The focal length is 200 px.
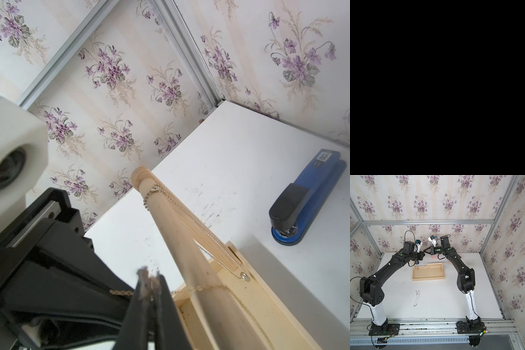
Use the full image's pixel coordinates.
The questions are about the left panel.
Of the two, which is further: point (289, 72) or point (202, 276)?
point (289, 72)

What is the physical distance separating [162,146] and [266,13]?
457 millimetres

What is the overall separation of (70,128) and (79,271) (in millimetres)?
584

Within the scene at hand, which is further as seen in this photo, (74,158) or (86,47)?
(74,158)

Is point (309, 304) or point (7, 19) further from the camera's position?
point (7, 19)

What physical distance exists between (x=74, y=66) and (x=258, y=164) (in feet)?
1.726

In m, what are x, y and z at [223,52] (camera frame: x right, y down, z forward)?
(0.113, -0.278, 0.497)

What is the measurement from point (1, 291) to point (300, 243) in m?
0.361

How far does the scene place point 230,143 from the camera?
20.49 inches

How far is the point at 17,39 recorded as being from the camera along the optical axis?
0.436 meters

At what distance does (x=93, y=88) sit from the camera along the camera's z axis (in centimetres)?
55.4

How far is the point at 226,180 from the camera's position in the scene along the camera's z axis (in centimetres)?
46.4

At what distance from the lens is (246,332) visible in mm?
89

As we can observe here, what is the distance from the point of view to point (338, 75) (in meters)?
0.319

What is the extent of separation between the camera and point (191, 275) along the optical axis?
111mm

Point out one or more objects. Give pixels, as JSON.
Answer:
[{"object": "silver ball chain", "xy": [151, 194]}]

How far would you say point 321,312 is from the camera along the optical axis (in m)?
0.270

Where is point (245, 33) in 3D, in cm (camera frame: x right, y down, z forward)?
(13.3, -25.6, 40.2)
